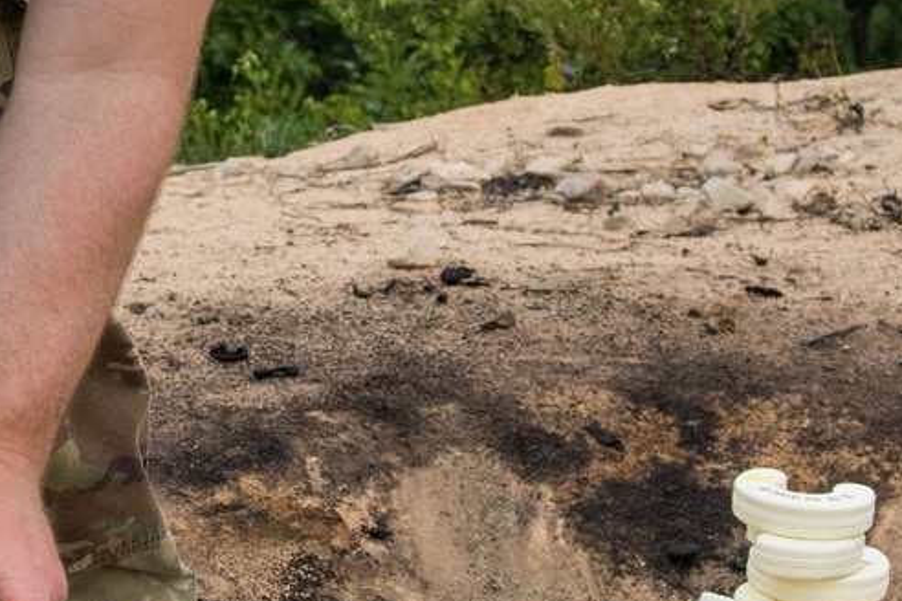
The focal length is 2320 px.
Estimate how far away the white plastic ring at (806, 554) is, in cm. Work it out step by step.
Endpoints: (749, 555), (861, 559)
Physical span: about 13.8 cm
Span in the image = sqrt((861 - 749)^2 + (559 - 555)^2) = 112 px
Distance = focal length * physical span / span in the image = 2320 * 13.8 / 112 = 285.9 cm
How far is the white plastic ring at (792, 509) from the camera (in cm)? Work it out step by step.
Endpoints: (731, 501), (875, 505)
Physical span: about 17.8 cm
Span in the image = sqrt((875 - 731)^2 + (505 - 501)^2) = 144 px
Distance = focal length * physical span / span in the image = 2320 * 17.8 / 144 = 286.8 cm
